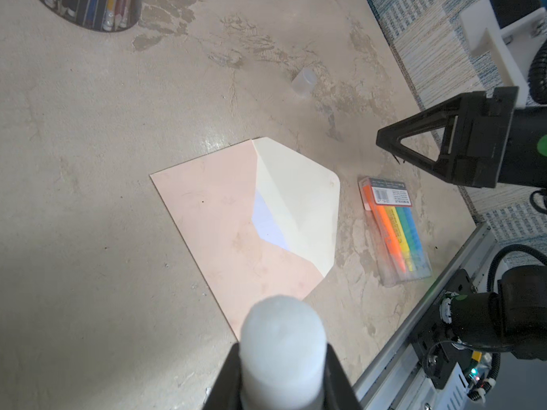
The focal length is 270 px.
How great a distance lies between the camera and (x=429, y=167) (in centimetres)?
22.9

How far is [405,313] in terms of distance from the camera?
0.34 metres

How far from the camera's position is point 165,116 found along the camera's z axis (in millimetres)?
249

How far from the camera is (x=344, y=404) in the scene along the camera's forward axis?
67mm

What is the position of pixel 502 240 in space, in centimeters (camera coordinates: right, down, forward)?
(50.5, 7.3, 56.6)

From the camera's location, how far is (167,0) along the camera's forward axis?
0.965 ft

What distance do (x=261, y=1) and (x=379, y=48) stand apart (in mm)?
292

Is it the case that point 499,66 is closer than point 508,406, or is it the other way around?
point 499,66

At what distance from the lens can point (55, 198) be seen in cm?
18.8

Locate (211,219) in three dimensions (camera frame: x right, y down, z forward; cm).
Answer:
(-5.5, 1.2, 24.0)

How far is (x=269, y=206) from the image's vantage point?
0.28 meters

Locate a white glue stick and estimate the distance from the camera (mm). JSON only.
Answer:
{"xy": [282, 373], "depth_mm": 63}

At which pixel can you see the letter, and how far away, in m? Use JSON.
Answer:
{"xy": [267, 221], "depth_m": 0.270}

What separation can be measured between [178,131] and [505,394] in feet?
1.90

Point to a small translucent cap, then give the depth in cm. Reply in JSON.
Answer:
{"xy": [304, 84], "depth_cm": 34.9}

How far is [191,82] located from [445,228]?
18.23 inches

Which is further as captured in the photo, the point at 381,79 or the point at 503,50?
the point at 381,79

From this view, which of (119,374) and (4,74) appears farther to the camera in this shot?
(4,74)

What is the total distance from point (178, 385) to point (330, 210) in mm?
222

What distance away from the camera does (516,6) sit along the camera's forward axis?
0.19 meters
